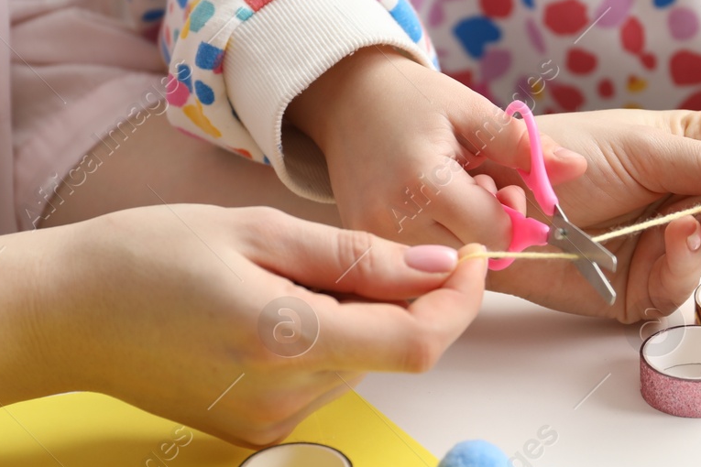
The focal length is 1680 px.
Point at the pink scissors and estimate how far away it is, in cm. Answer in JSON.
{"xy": [556, 217], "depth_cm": 62.0}
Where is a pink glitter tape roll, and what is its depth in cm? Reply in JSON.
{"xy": [695, 371], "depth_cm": 61.7}
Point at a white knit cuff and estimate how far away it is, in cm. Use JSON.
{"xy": [296, 65], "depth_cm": 66.4}
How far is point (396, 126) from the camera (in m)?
0.637
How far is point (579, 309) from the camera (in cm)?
63.7
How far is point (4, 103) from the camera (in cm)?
79.1
